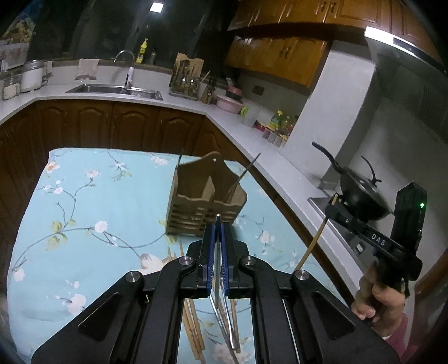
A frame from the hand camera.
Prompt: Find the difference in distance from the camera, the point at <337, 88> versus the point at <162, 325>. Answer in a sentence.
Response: Compared with the point at <162, 325>, the point at <337, 88> is farther from the lens by 62.0 centimetres.

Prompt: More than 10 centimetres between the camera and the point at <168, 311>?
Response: no

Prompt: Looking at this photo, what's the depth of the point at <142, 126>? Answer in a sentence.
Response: The camera is separated from the point at <142, 126> by 117.4 centimetres.

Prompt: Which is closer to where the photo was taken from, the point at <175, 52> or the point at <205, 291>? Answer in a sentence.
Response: Comparing the point at <175, 52> and the point at <205, 291>, the smaller distance from the camera belongs to the point at <205, 291>.

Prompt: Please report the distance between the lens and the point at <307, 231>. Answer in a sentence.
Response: The range from the camera to the point at <307, 231> is 52.4 centimetres.

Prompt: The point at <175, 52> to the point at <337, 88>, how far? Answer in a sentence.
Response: The estimated distance from the point at <337, 88> to the point at <175, 52> is 156.4 centimetres.

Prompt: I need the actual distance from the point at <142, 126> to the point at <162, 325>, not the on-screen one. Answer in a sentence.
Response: distance from the point at <142, 126> to the point at <162, 325> is roughly 134.6 centimetres

